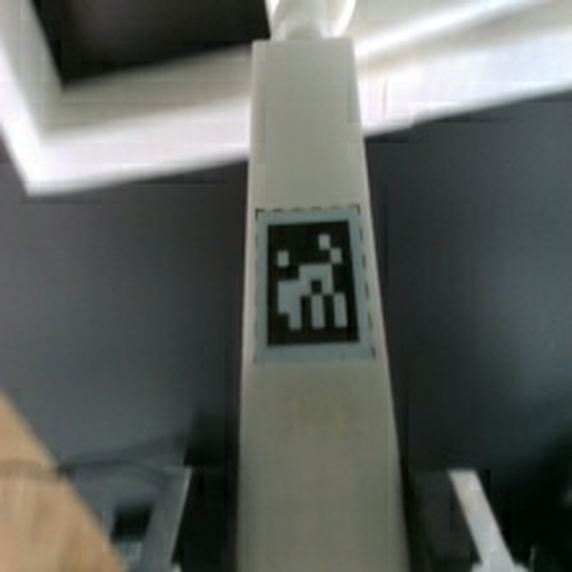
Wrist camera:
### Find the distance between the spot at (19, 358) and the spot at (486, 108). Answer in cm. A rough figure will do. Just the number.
39

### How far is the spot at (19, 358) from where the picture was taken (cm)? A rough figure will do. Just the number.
36

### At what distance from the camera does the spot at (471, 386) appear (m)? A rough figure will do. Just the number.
0.38

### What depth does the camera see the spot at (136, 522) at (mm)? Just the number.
509

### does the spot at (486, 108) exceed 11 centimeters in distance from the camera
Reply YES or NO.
YES

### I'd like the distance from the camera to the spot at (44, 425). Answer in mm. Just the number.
407

